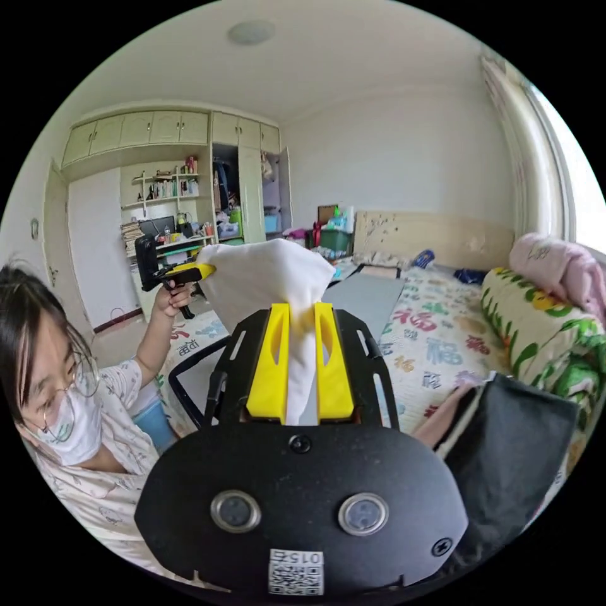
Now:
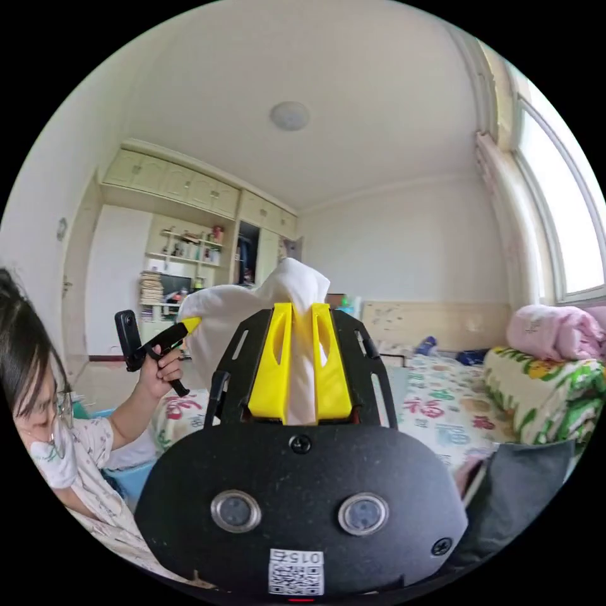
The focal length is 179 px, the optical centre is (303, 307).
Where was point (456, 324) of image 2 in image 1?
[457, 240]
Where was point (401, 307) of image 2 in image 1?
[397, 217]
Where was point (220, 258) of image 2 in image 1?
[199, 187]
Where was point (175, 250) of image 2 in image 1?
[150, 194]
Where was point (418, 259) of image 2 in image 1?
[415, 167]
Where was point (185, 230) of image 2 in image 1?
[156, 170]
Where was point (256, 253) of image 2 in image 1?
[238, 175]
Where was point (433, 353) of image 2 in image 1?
[430, 266]
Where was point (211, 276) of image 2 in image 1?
[193, 209]
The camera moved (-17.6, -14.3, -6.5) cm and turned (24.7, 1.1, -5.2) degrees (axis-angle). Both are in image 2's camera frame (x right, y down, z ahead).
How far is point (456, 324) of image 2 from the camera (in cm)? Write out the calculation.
Match in image 1: (457, 240)
Lens distortion: too large to triangulate
Depth by eye ≈ 216.6 cm
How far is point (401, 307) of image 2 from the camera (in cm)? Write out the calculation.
Match in image 1: (397, 217)
Lens distortion: too large to triangulate
Depth by eye ≈ 278.4 cm
